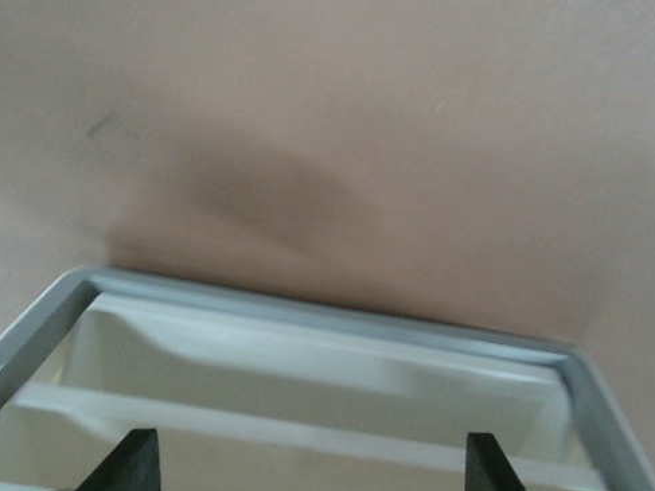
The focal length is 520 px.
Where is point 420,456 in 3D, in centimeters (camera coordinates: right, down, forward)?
(3.9, 8.8, 21.3)

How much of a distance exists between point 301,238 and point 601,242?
0.149 meters

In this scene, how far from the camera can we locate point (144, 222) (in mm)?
274

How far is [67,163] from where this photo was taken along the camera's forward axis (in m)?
0.262

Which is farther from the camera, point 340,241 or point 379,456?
point 340,241

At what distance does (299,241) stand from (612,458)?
0.581ft

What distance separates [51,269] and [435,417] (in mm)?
229

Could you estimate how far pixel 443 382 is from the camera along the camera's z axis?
10.75 inches

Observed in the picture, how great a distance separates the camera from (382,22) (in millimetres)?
216

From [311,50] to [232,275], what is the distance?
0.124 metres

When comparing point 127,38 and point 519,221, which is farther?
point 519,221

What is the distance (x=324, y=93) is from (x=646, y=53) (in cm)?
13.4

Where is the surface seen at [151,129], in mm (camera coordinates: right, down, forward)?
(-83, -54, 249)

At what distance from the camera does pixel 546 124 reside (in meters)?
0.227

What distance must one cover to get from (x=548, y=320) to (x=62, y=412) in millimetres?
237

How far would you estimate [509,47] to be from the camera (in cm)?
21.4

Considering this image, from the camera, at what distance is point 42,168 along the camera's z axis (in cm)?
26.5

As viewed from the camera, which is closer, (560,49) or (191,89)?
(560,49)

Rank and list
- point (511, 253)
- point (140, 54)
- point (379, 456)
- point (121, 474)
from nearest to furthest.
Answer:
point (121, 474)
point (379, 456)
point (140, 54)
point (511, 253)

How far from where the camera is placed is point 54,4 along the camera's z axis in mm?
227

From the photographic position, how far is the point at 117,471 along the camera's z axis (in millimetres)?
124

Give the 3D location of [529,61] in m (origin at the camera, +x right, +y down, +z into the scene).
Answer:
(0.084, -0.077, 0.216)

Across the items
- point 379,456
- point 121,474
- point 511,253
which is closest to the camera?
point 121,474
